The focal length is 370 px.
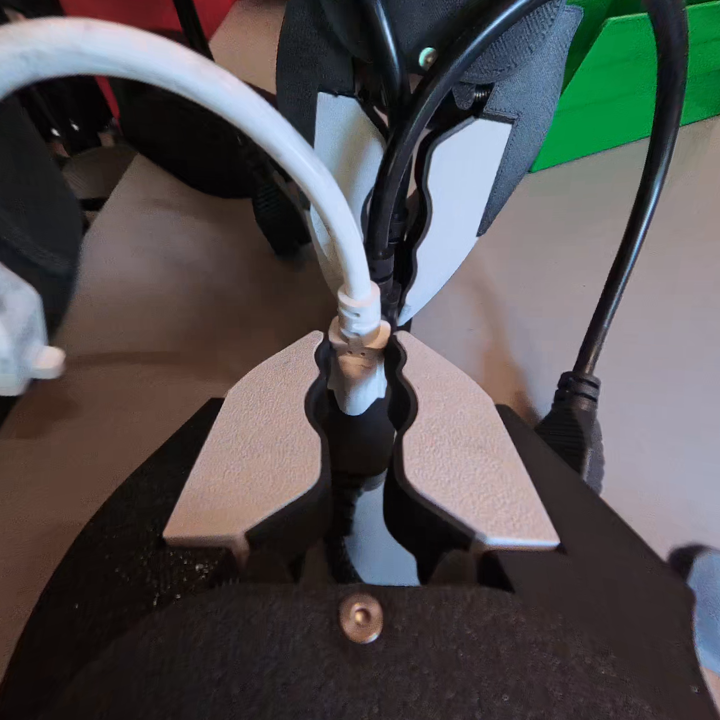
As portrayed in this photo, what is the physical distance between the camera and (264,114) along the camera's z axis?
0.245ft

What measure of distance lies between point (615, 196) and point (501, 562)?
0.340m

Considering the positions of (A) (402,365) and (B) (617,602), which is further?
(A) (402,365)

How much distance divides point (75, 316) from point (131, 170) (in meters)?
0.154

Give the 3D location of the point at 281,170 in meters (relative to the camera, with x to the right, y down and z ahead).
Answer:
(-0.058, -0.139, 0.270)

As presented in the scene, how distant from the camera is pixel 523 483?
7.2 centimetres

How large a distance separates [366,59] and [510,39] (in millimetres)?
43

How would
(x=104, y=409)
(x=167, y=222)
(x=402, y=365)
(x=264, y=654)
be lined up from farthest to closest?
(x=167, y=222)
(x=104, y=409)
(x=402, y=365)
(x=264, y=654)

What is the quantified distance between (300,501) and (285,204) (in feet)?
0.647

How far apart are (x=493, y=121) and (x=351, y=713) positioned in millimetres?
158

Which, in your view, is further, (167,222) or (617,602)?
(167,222)

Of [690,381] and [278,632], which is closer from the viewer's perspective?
[278,632]

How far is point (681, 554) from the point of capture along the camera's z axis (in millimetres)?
155

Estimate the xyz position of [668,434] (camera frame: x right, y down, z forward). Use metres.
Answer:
(0.155, 0.037, 0.185)

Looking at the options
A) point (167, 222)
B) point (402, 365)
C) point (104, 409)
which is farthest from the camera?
point (167, 222)

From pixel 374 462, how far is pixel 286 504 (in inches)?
3.41

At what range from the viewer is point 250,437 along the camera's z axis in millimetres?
83

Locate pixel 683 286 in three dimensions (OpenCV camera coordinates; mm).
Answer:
(213, -48, 242)

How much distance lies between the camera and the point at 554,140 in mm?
287

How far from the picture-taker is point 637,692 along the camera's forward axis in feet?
0.141

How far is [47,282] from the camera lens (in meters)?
0.211

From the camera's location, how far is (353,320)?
120 mm

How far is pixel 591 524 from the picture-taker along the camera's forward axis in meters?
0.065
